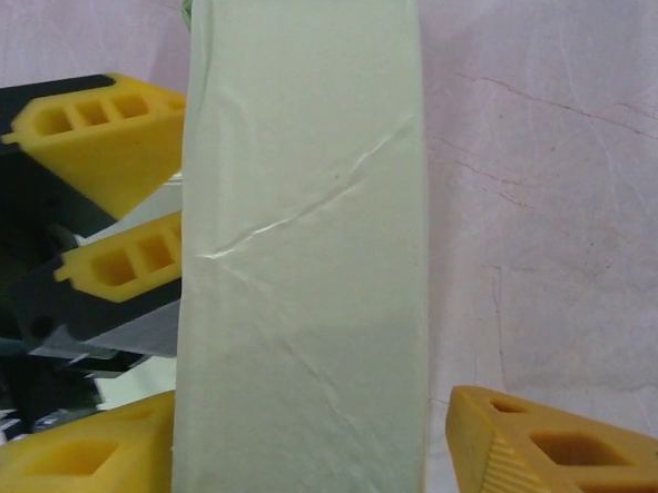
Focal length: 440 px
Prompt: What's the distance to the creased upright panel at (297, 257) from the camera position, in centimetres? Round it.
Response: Its depth is about 7 centimetres.

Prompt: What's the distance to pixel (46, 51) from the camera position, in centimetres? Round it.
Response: Its depth is about 24 centimetres.

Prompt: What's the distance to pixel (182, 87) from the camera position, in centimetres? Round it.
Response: Its depth is about 21 centimetres.

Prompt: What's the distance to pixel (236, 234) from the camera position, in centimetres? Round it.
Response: Its depth is about 7 centimetres.

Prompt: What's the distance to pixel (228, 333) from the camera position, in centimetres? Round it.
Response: Its depth is about 7 centimetres.

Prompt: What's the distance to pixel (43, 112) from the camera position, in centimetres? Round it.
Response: Its depth is about 13 centimetres.

